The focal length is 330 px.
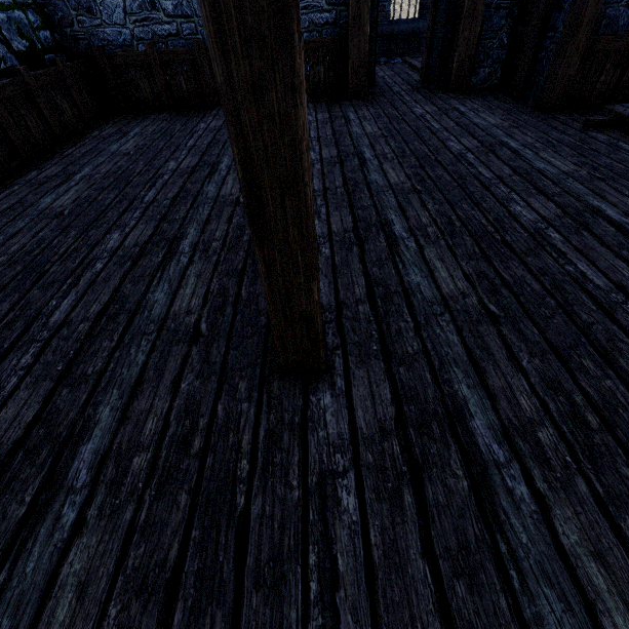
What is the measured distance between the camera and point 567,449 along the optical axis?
1529 mm

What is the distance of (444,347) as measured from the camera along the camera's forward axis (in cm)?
202

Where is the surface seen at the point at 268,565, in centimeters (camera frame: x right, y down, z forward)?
(-18, 99, 129)

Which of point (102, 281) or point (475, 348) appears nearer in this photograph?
point (475, 348)

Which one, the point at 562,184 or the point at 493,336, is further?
the point at 562,184

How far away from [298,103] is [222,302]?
5.59 feet

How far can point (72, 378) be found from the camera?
205cm

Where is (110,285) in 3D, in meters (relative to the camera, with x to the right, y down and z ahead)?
(-1.66, -0.23, 2.71)

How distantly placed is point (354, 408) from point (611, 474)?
118cm

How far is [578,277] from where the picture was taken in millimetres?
2412

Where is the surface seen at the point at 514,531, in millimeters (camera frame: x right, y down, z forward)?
(817, 883, 1316)

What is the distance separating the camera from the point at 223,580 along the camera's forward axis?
4.17 feet

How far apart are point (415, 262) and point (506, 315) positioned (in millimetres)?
808

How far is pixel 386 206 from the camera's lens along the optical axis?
3406mm

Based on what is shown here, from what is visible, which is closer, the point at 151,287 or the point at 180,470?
the point at 180,470

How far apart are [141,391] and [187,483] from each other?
2.20ft

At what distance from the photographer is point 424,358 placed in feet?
6.47

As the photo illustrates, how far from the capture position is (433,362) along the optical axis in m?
1.95

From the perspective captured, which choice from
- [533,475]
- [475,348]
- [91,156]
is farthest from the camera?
[91,156]

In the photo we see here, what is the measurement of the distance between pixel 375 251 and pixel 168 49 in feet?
22.3

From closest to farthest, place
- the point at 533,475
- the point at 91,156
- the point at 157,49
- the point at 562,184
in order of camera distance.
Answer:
the point at 533,475, the point at 562,184, the point at 91,156, the point at 157,49

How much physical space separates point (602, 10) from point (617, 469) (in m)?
6.67

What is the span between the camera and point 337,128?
551 cm
